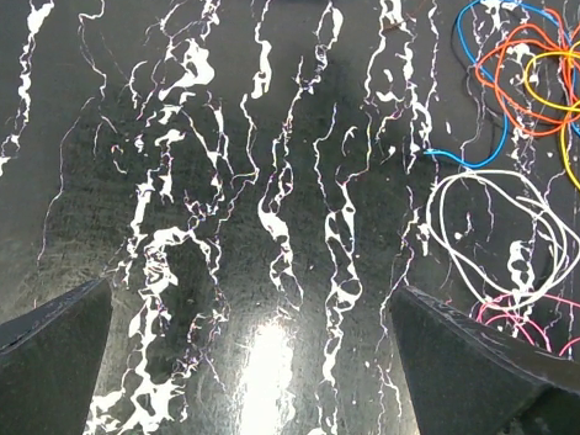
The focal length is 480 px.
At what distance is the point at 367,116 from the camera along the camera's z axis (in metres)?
0.411

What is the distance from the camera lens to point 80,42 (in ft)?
1.190

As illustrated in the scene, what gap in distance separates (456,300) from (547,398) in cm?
34.7

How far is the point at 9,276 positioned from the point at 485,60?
43.7 centimetres

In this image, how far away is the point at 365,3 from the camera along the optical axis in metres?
0.433

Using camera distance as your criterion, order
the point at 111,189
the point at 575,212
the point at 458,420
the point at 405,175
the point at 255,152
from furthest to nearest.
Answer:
the point at 575,212, the point at 405,175, the point at 255,152, the point at 111,189, the point at 458,420

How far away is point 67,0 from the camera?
36.7 centimetres

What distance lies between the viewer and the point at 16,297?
1.037ft

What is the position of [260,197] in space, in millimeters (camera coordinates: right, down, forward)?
(-23, -15, 374)

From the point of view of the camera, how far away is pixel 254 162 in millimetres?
378

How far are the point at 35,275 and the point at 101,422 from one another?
0.111 meters

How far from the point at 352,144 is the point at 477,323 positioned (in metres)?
0.302

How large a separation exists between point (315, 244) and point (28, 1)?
0.949 feet

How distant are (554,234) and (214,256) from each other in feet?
0.982

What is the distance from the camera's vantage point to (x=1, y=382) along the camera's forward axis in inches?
3.06

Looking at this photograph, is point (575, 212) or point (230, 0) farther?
point (575, 212)

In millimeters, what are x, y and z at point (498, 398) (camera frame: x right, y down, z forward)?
(35, 30, 81)

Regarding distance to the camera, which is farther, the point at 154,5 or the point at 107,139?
the point at 154,5

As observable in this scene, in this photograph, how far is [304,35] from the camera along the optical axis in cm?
41.2

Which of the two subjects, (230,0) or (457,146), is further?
(457,146)

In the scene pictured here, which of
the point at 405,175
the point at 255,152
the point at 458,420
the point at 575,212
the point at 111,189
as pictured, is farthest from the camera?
the point at 575,212

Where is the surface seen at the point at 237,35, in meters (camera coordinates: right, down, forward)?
(-0.044, -0.150, 0.397)

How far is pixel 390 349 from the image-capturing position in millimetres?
135
